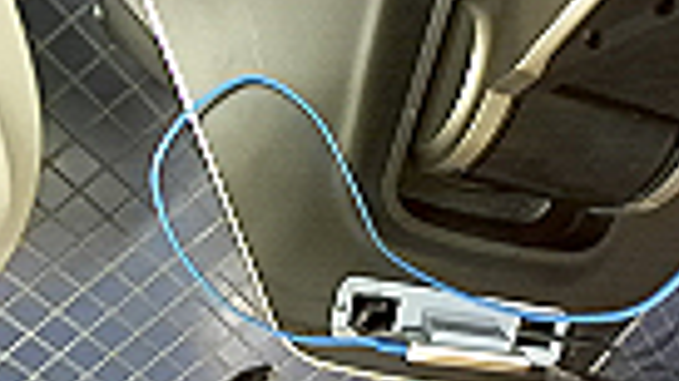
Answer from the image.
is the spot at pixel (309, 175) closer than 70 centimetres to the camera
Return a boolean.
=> true
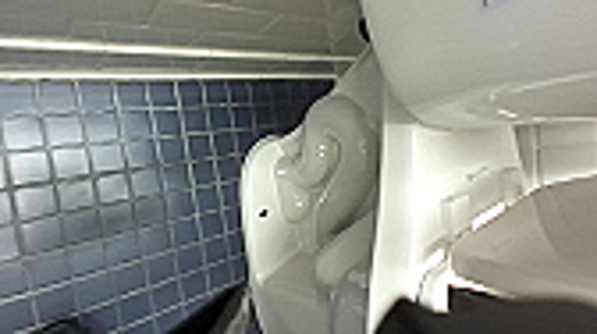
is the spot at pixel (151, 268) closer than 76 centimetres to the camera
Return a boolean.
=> true
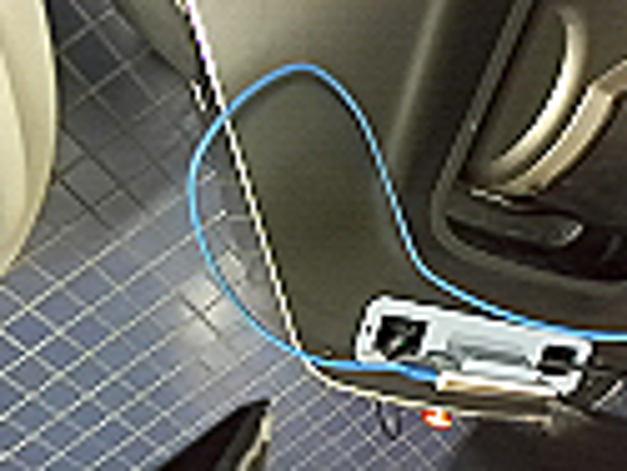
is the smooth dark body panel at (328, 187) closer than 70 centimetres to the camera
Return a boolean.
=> true
